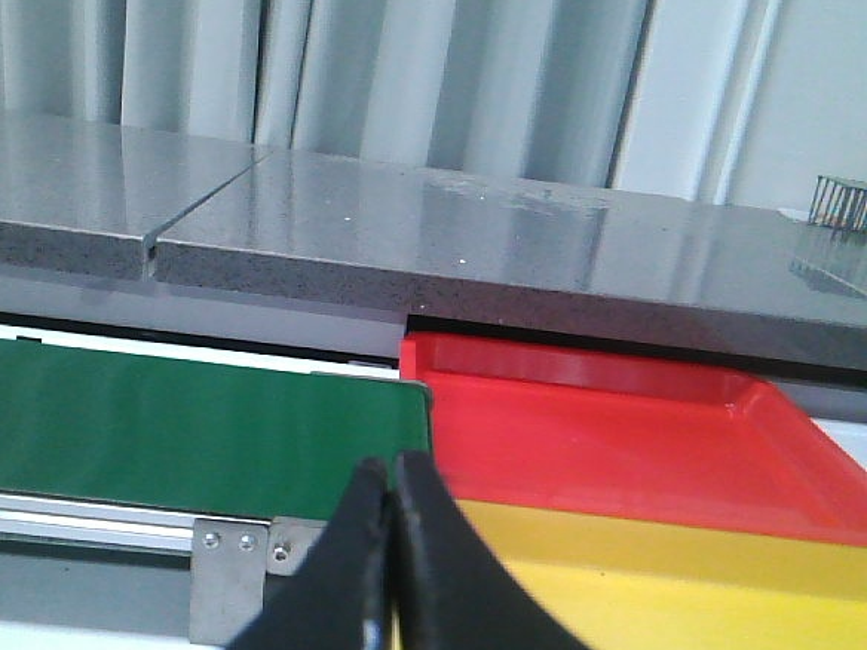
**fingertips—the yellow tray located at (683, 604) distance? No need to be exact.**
The fingertips are 35 cm from the yellow tray located at (683, 604).

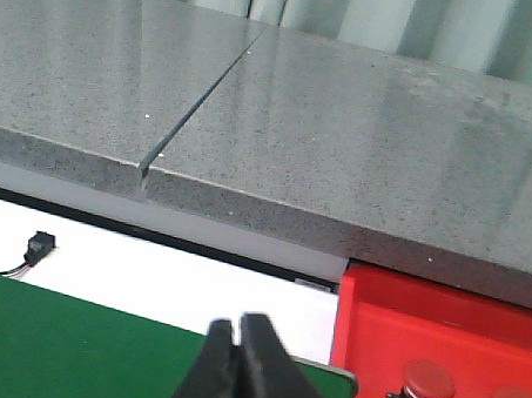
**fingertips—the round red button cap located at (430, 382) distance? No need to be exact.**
The fingertips are 34 cm from the round red button cap located at (430, 382).

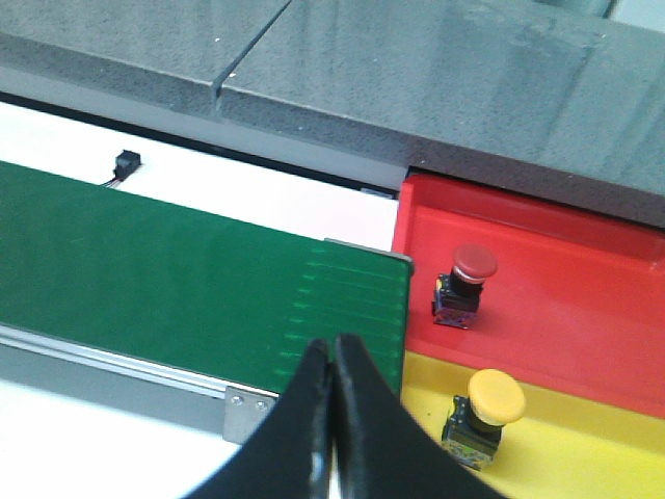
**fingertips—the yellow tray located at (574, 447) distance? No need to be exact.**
The fingertips are 37 cm from the yellow tray located at (574, 447).

